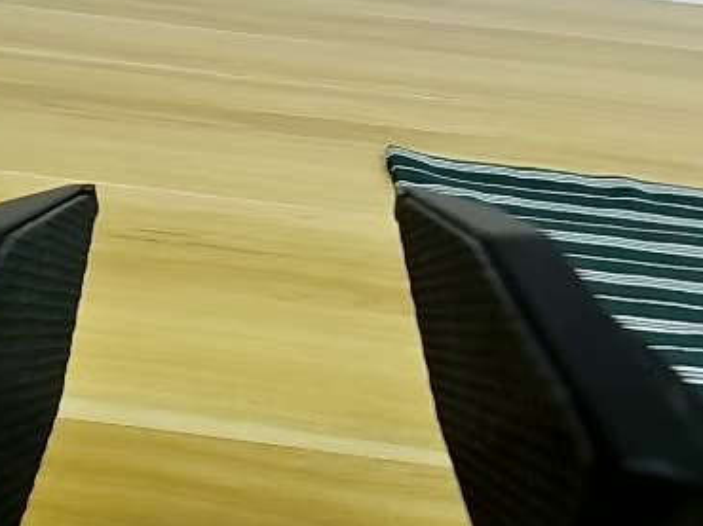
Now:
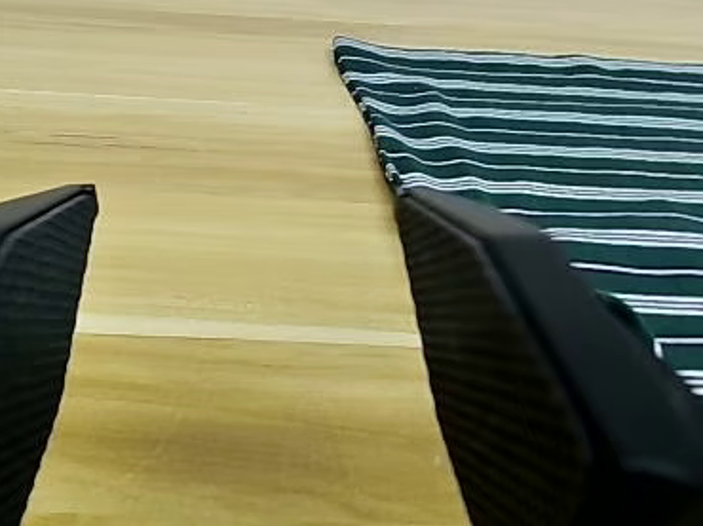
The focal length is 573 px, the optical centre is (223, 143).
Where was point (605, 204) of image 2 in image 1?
[648, 336]
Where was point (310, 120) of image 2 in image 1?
[366, 228]
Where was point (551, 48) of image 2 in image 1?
[595, 167]
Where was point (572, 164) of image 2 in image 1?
[614, 291]
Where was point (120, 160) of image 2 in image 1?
[193, 258]
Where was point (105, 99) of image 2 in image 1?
[179, 195]
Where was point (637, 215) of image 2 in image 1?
[676, 349]
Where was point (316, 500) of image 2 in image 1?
out of view
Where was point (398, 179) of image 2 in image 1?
hidden
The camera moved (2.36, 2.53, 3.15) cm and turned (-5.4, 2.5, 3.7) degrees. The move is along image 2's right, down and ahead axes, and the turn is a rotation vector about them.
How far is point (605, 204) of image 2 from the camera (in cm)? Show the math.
Same point in image 1: (648, 336)
Lens distortion: small
Corrected for the turn = (648, 336) rotated by (5.4, -2.5, -3.7) degrees = (610, 247)
Disparity in y = 247 - 204 = 43 px
Pixels from centre = 247 - 143 = 104 px
Depth = (focal length · move down - pixels from centre · move ahead) / disparity = (573 · 2.53 - 104 · 3.15) / 43 = (1449.69 - 327.6) / 43 = 1122.09 / 43 = 26.1 cm
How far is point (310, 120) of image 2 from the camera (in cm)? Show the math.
Same point in image 1: (366, 228)
Lens distortion: small
Corrected for the turn = (366, 228) rotated by (5.4, -2.5, -3.7) degrees = (342, 164)
Disparity in y = 164 - 120 = 44 px
Pixels from centre = 164 - 143 = 21 px
Depth = (focal length · move down - pixels from centre · move ahead) / disparity = (573 · 2.53 - 21 · 3.15) / 44 = (1449.69 - 66.15) / 44 = 1383.54 / 44 = 31.4 cm
